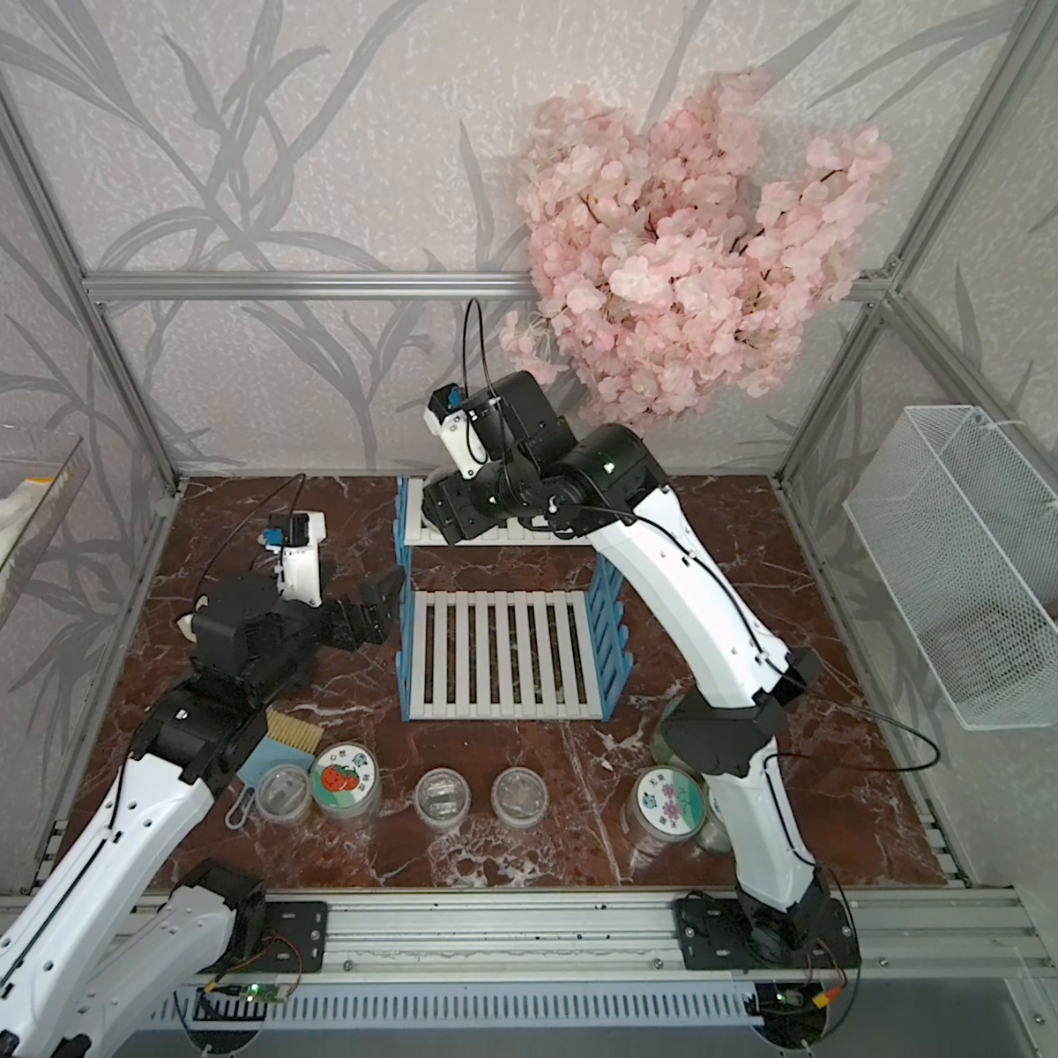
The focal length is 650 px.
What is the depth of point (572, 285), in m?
0.717
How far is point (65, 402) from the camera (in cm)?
96.3
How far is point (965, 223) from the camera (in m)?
0.853
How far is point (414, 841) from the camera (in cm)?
82.2
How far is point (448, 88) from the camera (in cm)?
79.2
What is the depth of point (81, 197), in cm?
87.7
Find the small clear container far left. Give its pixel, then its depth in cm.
(283, 793), 80.0 cm
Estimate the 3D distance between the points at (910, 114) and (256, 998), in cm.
130.6
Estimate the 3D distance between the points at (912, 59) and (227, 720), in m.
1.049
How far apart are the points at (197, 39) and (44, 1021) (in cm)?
93.7
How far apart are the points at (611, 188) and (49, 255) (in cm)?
75.6
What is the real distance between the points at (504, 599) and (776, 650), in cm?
54.5
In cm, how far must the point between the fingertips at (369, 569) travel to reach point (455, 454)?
16.9
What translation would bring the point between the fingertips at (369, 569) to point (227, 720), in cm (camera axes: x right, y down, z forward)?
-8.9, 11.0, -20.1
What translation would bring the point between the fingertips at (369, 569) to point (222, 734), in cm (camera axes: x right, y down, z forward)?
-8.9, 11.8, -21.1
